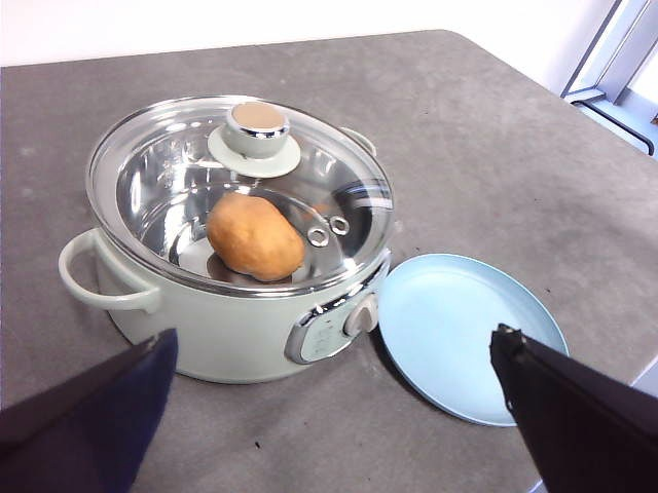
Is it true that the steamer seen at x=226, y=297 is anywhere but the right half of the image?
yes
If the robot shifts sideways to the camera's left, does it go toward or away from the steamer seen at x=226, y=297?
toward
